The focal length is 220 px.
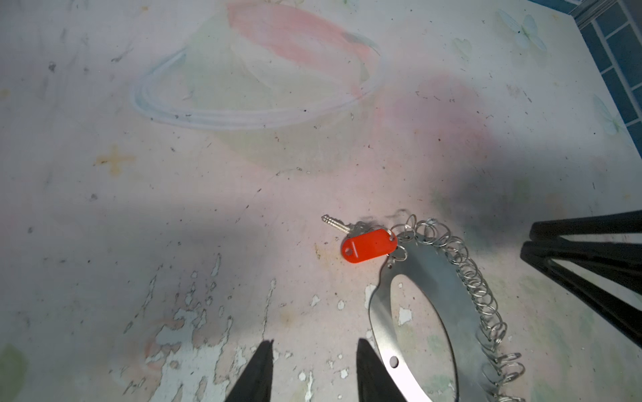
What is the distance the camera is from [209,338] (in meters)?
0.155

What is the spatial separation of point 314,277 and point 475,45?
1.380 feet

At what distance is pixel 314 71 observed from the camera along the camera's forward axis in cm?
24.1

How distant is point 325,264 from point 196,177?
0.405 ft

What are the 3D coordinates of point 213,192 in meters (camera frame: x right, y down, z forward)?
(-0.080, -0.017, 0.180)

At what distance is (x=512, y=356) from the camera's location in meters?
0.225

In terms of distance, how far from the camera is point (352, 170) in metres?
0.224

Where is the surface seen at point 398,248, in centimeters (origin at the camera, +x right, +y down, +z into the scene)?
(8.2, 3.0, 21.7)

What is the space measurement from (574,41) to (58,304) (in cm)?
85.1

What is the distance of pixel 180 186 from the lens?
0.568ft

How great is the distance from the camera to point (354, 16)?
28.4cm

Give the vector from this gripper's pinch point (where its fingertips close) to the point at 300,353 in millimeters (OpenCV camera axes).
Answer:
(-10, 47, 74)

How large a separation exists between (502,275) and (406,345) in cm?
14.5

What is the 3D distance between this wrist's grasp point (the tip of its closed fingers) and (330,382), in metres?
0.103

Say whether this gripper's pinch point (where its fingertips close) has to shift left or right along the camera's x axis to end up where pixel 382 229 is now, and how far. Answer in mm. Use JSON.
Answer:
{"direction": "right", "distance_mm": 62}

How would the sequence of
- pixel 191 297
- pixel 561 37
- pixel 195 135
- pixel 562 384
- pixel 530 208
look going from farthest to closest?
1. pixel 561 37
2. pixel 530 208
3. pixel 562 384
4. pixel 195 135
5. pixel 191 297

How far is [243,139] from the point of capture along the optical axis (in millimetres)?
198

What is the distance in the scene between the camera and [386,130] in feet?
0.821

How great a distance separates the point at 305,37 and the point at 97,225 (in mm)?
254

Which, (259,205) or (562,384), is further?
(562,384)

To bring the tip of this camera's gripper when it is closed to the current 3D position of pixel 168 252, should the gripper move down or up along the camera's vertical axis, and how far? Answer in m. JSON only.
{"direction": "up", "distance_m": 0.026}

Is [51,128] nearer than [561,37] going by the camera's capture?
Yes

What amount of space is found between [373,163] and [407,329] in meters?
0.150

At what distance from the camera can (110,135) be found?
0.551ft

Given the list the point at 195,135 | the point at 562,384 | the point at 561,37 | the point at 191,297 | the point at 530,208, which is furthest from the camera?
the point at 561,37

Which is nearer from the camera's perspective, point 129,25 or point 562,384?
point 129,25

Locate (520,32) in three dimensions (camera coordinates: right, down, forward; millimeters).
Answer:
(369, -304, 402)
